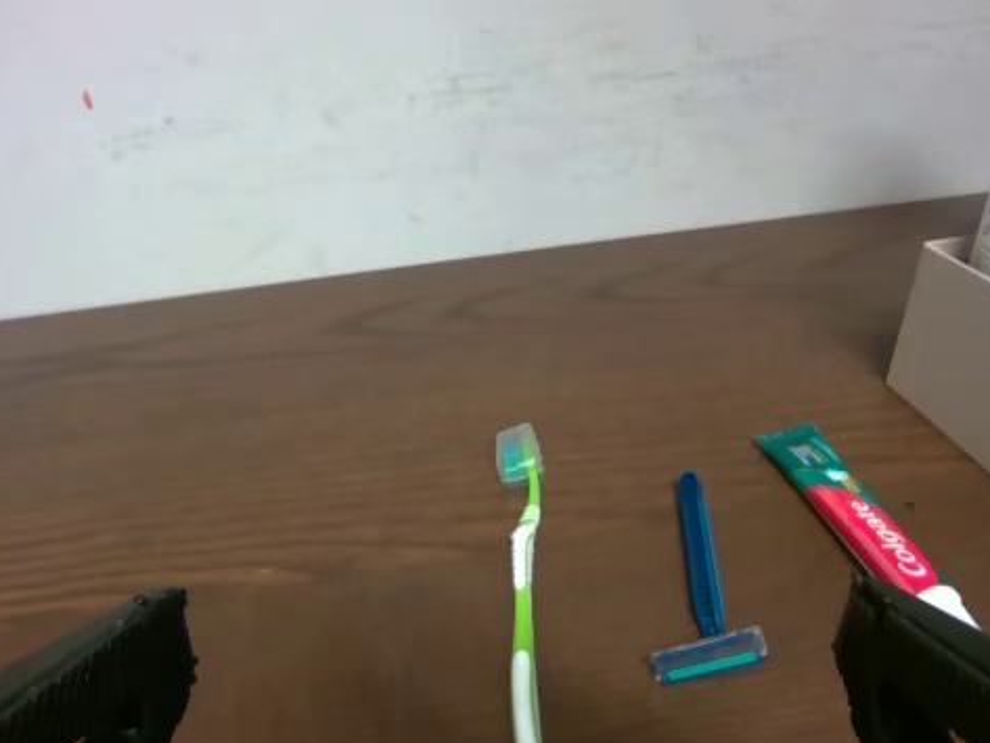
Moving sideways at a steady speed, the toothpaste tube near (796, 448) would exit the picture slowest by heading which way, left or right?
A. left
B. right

A. left

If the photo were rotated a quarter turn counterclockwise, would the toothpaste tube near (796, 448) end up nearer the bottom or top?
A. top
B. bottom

A. top

